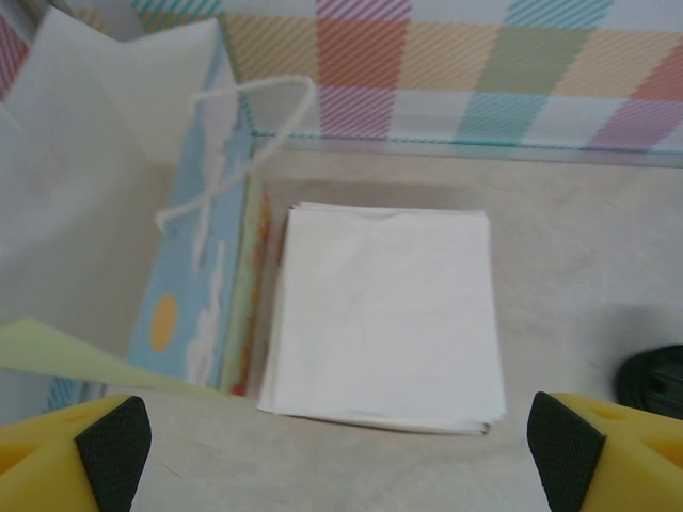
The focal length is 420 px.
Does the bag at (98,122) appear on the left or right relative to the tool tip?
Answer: Left
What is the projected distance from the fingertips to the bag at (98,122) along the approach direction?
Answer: Approx. 24.5 cm
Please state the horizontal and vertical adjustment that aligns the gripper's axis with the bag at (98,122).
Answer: 17.1 cm to the left, then 2.9 cm up
